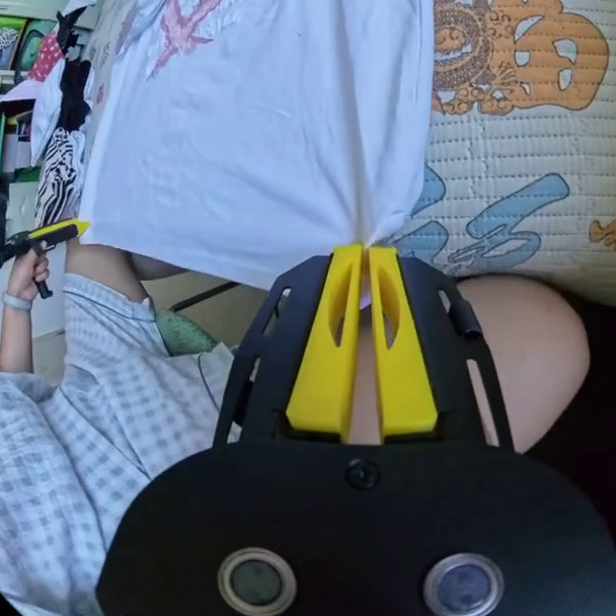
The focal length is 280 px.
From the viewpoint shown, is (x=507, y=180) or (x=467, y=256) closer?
(x=507, y=180)

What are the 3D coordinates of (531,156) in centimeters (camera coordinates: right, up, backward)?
(13.7, 9.1, -12.2)

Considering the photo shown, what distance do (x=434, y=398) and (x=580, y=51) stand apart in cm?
23.5

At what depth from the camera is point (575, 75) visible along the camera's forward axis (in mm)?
84

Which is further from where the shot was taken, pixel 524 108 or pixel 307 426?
pixel 524 108

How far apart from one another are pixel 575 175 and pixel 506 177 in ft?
0.159

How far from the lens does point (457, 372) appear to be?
6.6cm

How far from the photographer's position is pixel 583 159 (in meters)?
0.104

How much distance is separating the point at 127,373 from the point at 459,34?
440 mm

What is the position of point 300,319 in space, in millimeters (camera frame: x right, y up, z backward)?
(-2, -4, -87)

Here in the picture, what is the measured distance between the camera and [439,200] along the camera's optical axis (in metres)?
0.168

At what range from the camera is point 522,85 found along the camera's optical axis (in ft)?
0.356

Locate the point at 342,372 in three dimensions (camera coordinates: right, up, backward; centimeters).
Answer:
(0.9, -1.7, -7.3)

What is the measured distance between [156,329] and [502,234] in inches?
19.21

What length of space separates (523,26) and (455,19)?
0.050m

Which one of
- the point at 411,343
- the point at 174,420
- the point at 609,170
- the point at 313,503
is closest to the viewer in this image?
the point at 313,503

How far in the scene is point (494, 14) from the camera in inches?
3.71

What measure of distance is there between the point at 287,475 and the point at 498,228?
18.3 centimetres

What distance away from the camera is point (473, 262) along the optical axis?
0.179 metres

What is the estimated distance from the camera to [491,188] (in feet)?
0.473

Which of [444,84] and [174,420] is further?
[174,420]

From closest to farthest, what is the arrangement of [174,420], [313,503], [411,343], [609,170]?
1. [313,503]
2. [411,343]
3. [609,170]
4. [174,420]

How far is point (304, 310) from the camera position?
0.295 ft
